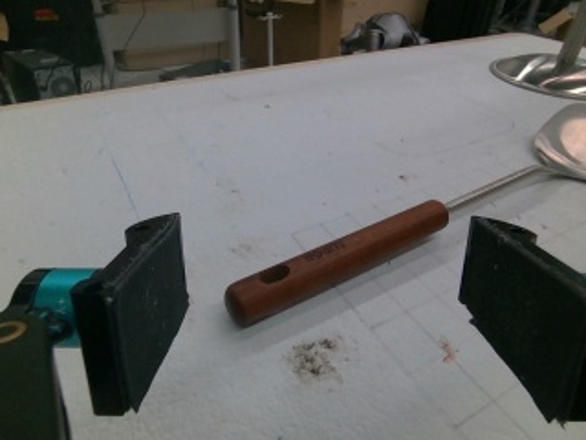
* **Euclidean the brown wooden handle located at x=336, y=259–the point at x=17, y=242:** 159 mm
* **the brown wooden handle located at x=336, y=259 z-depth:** 180 mm
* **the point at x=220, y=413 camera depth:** 133 mm
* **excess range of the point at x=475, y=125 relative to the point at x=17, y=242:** 153 mm
